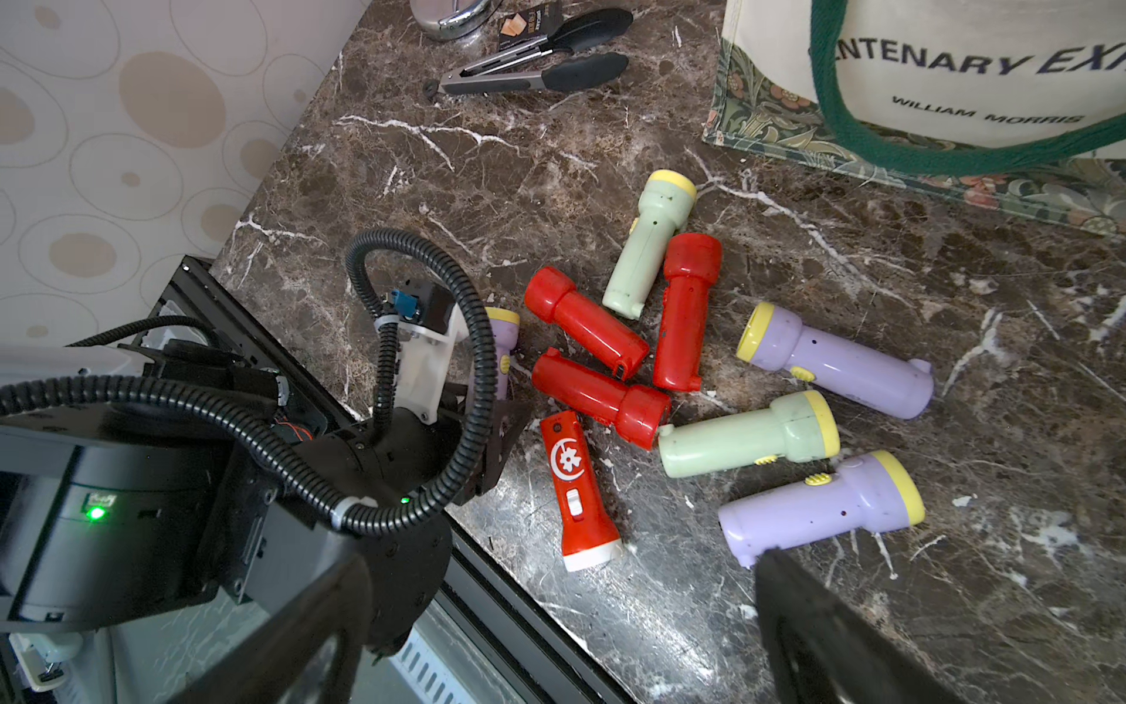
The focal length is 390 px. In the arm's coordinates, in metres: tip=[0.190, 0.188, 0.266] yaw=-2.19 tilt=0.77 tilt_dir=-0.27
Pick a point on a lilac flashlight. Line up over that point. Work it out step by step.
Lilac flashlight: at (865, 497)
Where the gripper would land: (656, 491)
Gap right in the image ≈ 0.137 m
Gap up in the image ≈ 0.004 m
Image right, in the arm's axes = (cos(yaw), sin(yaw)) = (cos(-2.19), sin(-2.19)) = (-0.580, -0.814)
Image up, in the arm's axes = (-sin(yaw), cos(yaw)) = (0.814, -0.580)
Move = gap right · image right + gap up · image up = 0.137 · (-0.580, -0.814) + 0.004 · (0.814, -0.580) = (-0.076, -0.114) m
New position = tip + move = (0.190, 0.188) + (-0.076, -0.114) = (0.114, 0.074) m
Length of the move = √((-0.076)² + (-0.114)²) = 0.137 m
Lined up before the move (within 0.02 m)? 0.137 ≥ 0.02, so no
